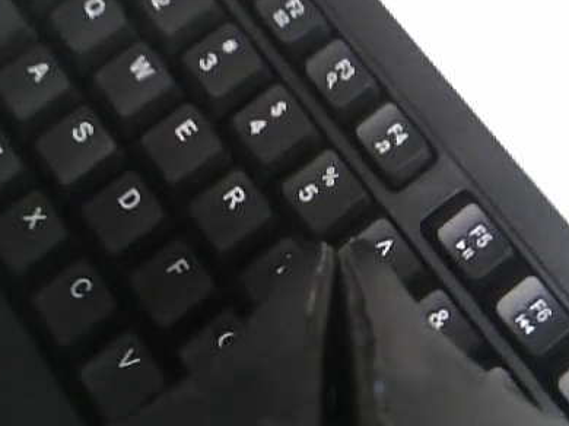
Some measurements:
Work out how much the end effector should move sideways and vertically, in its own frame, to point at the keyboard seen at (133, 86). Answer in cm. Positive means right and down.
-4.6, -2.4
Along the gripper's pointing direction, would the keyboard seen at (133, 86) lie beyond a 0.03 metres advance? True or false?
True
